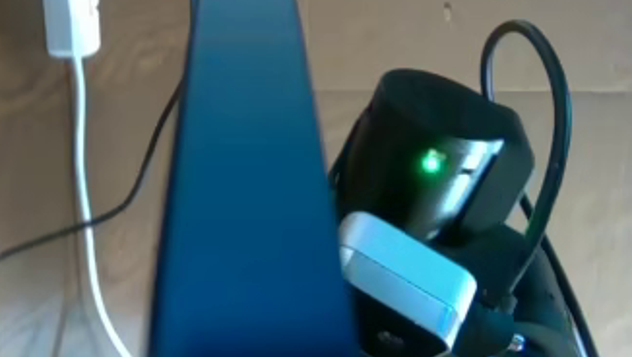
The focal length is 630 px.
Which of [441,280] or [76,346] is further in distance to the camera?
[76,346]

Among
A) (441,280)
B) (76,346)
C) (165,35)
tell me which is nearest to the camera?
(441,280)

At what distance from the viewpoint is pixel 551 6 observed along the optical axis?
0.914m

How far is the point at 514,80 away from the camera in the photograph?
0.950 m

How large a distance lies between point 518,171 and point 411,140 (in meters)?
0.047

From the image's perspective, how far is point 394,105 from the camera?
256 mm

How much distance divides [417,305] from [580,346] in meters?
0.160

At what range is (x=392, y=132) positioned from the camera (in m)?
0.253

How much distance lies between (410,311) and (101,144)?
1.664 feet

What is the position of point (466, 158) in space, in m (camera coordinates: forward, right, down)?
(0.251, 0.056, -0.008)

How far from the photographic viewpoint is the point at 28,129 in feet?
1.556

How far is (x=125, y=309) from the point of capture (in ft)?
2.288

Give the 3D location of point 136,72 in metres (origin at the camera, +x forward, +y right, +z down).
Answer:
(0.709, -0.209, -0.123)

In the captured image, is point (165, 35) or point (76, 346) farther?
point (165, 35)

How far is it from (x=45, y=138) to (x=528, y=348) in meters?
0.398

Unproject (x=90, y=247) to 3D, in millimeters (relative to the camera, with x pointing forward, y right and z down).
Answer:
(596, -222, 68)

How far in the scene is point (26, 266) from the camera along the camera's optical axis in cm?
47.9

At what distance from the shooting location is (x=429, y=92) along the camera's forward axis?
276 mm

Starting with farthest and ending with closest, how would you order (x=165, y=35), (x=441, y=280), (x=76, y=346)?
(x=165, y=35) > (x=76, y=346) > (x=441, y=280)

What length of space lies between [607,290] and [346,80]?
0.499 metres

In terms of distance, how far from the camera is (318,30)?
95.8 centimetres

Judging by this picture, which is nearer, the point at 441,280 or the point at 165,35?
the point at 441,280

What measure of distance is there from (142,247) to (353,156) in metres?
0.533
